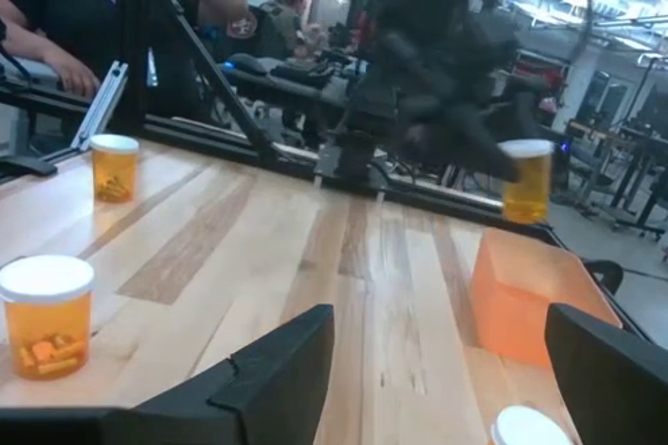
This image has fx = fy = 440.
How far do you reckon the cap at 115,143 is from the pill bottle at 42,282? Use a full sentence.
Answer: The distance from the cap at 115,143 to the pill bottle at 42,282 is 28 centimeters.
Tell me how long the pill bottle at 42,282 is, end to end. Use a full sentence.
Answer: End to end, the pill bottle at 42,282 spans about 8 centimeters.
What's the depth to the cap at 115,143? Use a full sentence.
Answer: The cap at 115,143 has a depth from the camera of 47 centimeters.
